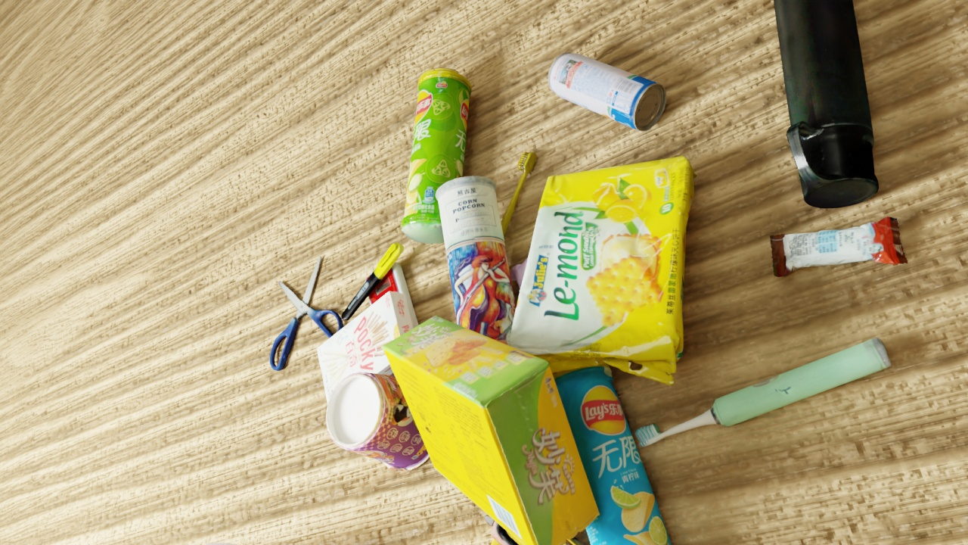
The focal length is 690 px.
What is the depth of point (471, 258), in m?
0.734
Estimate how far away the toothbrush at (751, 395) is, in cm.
60.9
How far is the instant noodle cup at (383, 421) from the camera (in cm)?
78.3
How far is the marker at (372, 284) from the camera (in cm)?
88.7
